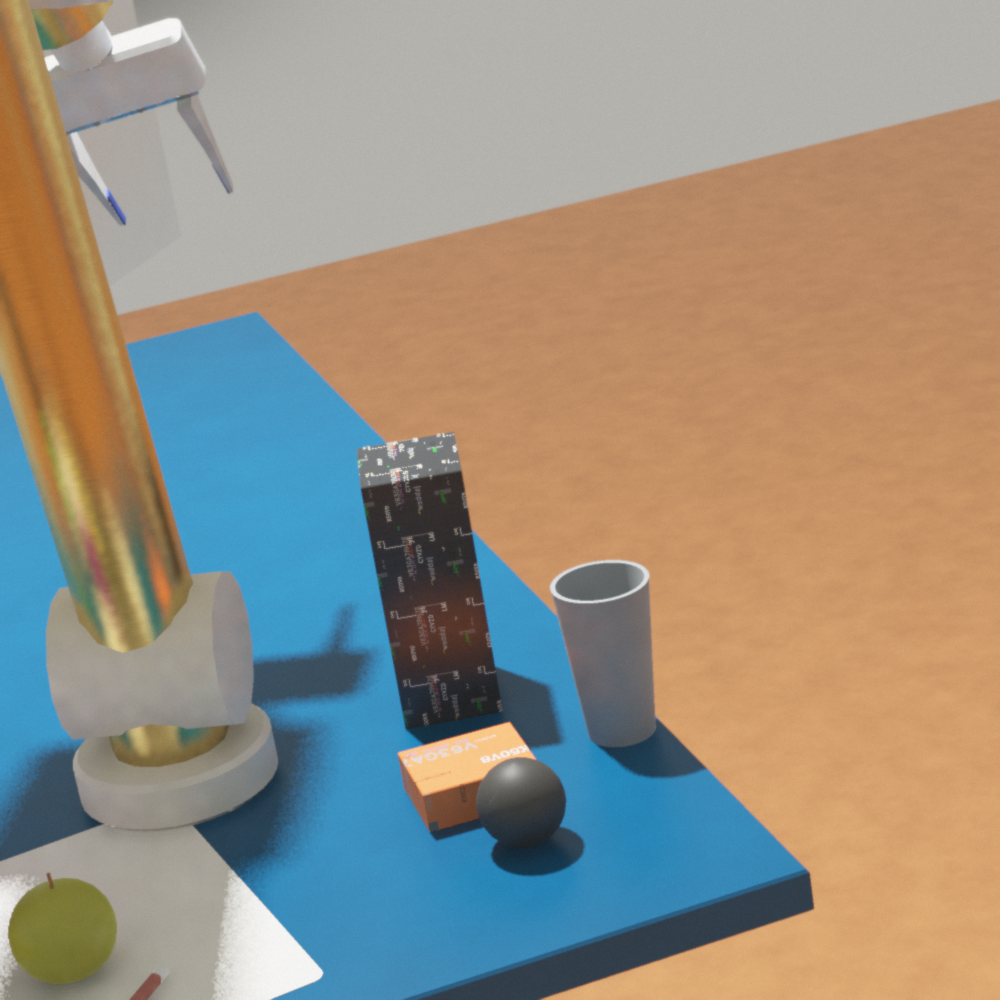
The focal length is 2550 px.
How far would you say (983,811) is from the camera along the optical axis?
3.390 metres

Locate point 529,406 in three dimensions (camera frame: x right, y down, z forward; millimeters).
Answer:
(59, -188, 5111)

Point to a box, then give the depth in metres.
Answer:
(429,579), 1.745 metres

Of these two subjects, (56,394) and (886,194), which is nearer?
(56,394)

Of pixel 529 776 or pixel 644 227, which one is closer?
pixel 529 776

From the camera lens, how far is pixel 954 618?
3.936 metres

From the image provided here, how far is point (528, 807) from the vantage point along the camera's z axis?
5.171ft

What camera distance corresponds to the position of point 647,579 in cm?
168.4

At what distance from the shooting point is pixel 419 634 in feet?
5.774

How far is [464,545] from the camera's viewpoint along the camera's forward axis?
173.9 centimetres

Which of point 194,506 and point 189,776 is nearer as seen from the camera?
point 189,776

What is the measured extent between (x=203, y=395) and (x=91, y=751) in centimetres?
83.0

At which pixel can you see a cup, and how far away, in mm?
[609, 648], 1678 mm

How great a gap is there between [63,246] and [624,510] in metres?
3.054

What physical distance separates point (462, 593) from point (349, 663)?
0.596 ft

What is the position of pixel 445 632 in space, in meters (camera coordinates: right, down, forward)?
(-0.038, 0.092, 1.761)

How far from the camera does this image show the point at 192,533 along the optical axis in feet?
7.191

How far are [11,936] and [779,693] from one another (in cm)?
237.9

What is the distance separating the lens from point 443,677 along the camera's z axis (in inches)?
69.81
